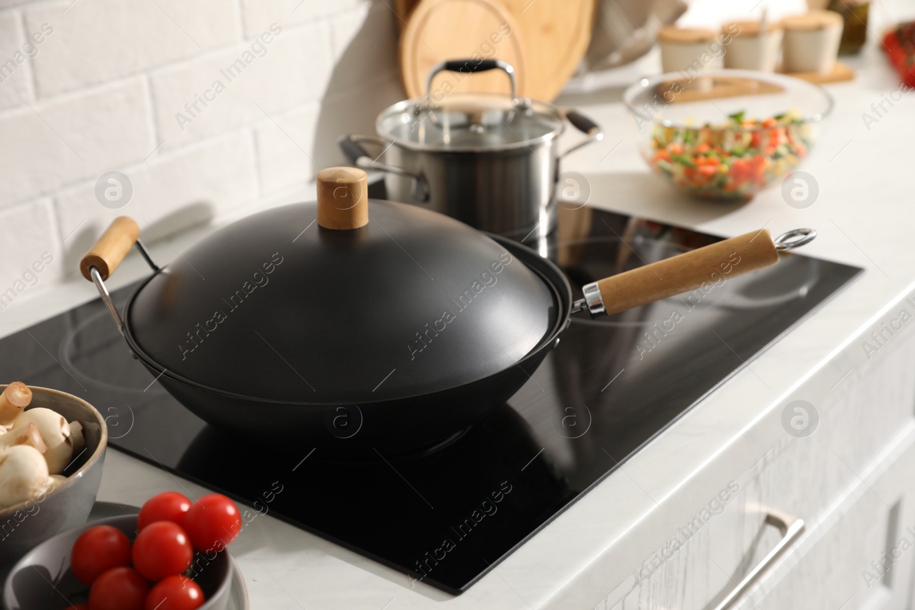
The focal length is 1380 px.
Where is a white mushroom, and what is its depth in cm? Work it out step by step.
Pixel: (50, 436)
Opposite edges: (33, 409), (67, 463)
Size in the image = √((67 − 33)² + (463 − 409)²) = 64 px
Physical size ≈ 4.5 cm
Depth = focal length × physical size ÷ size in the image = 1380 × 4.5 ÷ 64 = 97.0 cm
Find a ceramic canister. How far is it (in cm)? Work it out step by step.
Pixel: (812, 41)
Opposite edges: (791, 71), (832, 11)
Size in the image = √((832 − 791)² + (71 − 11)²) = 73 px
Physical size ≈ 10.2 cm
Depth = focal length × physical size ÷ size in the image = 1380 × 10.2 ÷ 73 = 192.8 cm
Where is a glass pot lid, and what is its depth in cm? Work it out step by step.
Pixel: (470, 123)
Opposite edges: (375, 124), (564, 123)
Size in the image = √((564 − 375)² + (124 − 123)²) = 189 px
Physical size ≈ 19.7 cm
Depth = focal length × physical size ÷ size in the image = 1380 × 19.7 ÷ 189 = 143.8 cm
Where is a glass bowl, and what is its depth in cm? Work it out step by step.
Pixel: (725, 128)
Opposite edges: (638, 128), (821, 126)
Size in the image = √((821 − 638)² + (128 − 126)²) = 183 px
Physical size ≈ 20.4 cm
Depth = focal length × physical size ÷ size in the image = 1380 × 20.4 ÷ 183 = 153.8 cm
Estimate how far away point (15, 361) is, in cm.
121.3
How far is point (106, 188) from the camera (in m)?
1.363
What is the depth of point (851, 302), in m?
1.278
